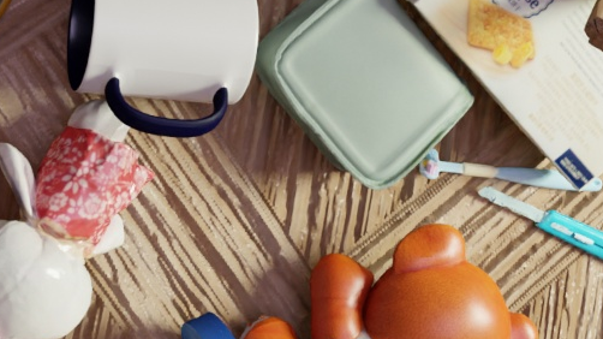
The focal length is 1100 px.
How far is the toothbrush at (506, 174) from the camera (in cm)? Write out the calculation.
Opposite edges: (418, 164), (601, 180)
Real size across the line of sight ≈ 13.4 cm
Size in the image = sqrt((601 - 418)^2 + (180 - 164)^2) = 184 px
Depth = focal length * real size / size in the image = 1100 * 13.4 / 184 = 80.1 cm
